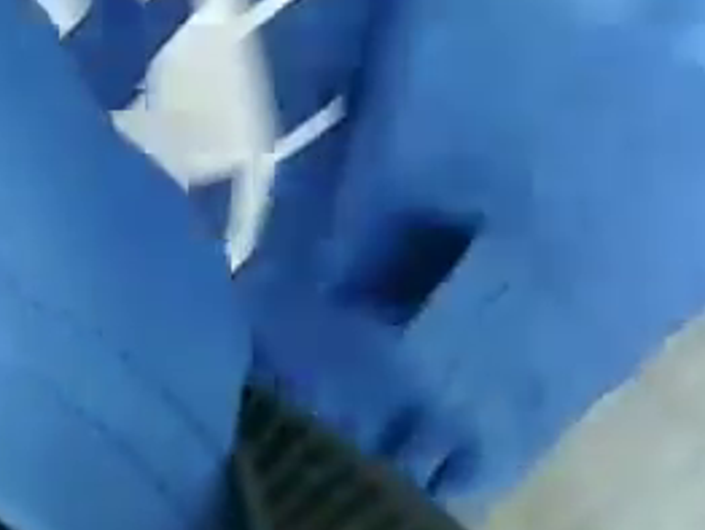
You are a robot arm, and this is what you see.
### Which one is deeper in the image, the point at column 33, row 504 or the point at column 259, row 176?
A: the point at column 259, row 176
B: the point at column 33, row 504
A

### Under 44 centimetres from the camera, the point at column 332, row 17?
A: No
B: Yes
B

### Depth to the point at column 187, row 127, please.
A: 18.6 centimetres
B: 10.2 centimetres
A

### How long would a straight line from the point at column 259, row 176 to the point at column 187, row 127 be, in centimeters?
1.4 centimetres

